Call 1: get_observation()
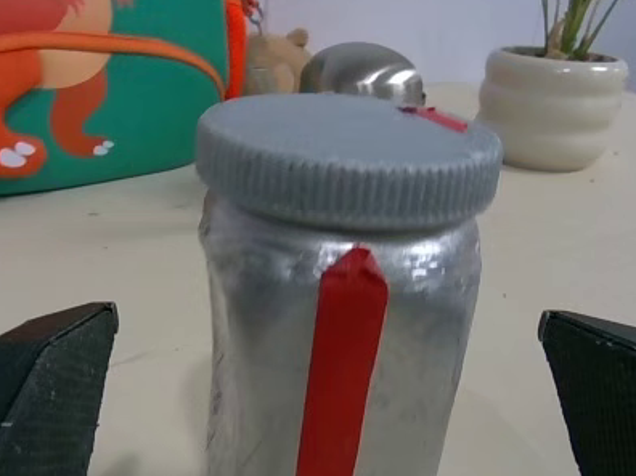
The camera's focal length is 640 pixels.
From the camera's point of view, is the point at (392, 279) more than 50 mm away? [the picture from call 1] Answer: yes
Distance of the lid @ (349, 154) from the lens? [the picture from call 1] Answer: 81 mm
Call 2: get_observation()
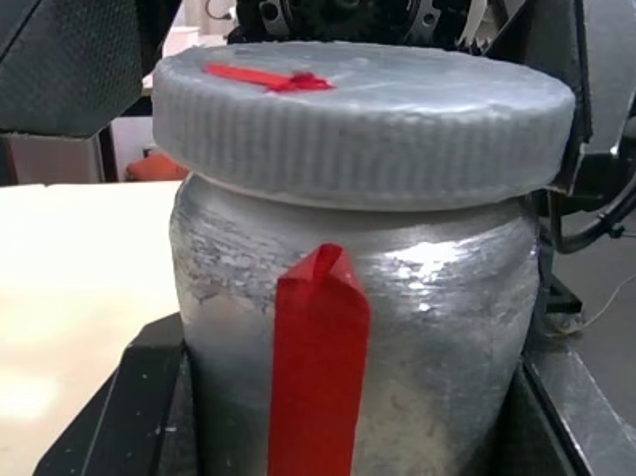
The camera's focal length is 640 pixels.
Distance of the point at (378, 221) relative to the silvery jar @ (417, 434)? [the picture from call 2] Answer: 24 mm
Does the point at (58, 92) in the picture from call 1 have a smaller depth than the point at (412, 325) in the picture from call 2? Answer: no
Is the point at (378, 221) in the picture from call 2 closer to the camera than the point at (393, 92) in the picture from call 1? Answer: yes
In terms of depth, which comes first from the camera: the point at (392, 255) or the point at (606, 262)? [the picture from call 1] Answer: the point at (392, 255)
